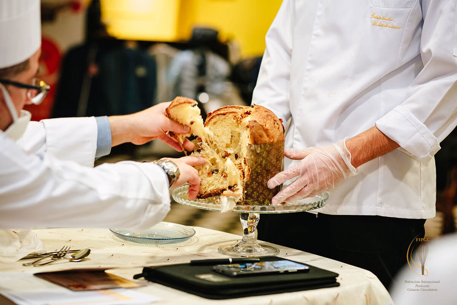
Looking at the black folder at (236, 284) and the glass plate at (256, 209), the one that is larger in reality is the black folder.
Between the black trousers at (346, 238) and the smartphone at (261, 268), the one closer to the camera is the smartphone.
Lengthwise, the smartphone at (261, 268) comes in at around 15 centimetres.
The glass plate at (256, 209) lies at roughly 133 centimetres from the camera.
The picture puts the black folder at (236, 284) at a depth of 117 centimetres.
